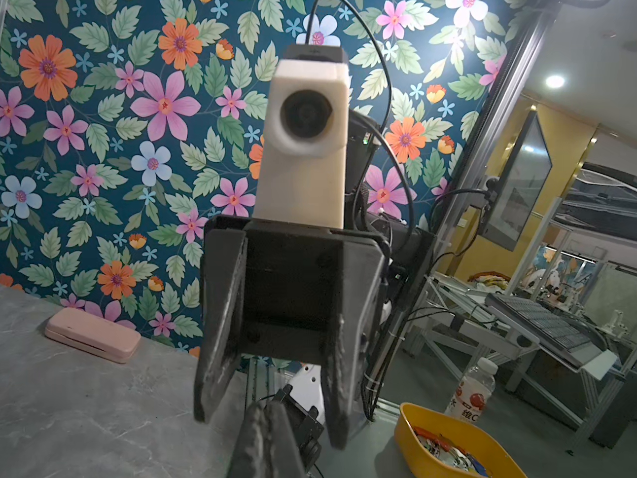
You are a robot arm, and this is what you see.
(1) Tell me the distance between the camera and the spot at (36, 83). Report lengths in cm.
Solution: 59.9 cm
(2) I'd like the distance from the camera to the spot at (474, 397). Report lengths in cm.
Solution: 87.4 cm
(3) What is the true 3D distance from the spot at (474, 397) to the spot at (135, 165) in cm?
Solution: 94.1 cm
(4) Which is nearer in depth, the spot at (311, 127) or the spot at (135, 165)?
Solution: the spot at (311, 127)
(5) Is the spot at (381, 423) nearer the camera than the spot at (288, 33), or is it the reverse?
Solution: the spot at (288, 33)
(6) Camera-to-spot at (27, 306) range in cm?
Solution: 58.9 cm
